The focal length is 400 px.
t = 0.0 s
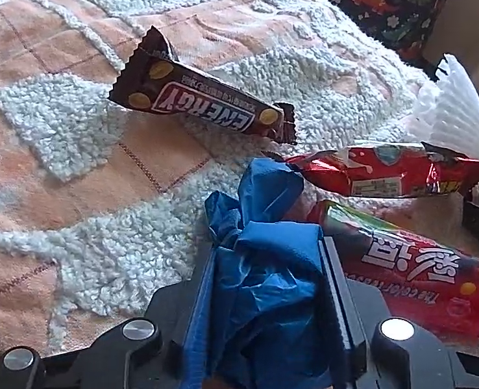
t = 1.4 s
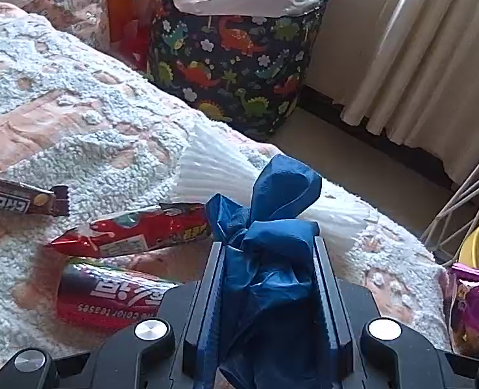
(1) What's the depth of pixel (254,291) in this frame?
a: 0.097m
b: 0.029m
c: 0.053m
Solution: a: 0.097m
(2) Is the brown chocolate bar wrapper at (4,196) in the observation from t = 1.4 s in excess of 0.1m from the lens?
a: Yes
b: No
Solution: a: Yes
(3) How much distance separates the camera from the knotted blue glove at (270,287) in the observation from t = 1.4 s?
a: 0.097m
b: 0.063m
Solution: a: 0.097m
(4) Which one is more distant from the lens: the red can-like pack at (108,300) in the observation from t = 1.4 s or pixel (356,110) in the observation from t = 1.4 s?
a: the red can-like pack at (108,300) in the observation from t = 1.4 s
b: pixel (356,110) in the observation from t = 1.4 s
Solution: b: pixel (356,110) in the observation from t = 1.4 s
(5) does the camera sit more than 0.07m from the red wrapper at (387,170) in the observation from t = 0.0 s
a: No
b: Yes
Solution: b: Yes
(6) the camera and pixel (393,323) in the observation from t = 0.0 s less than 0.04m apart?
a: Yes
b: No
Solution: b: No
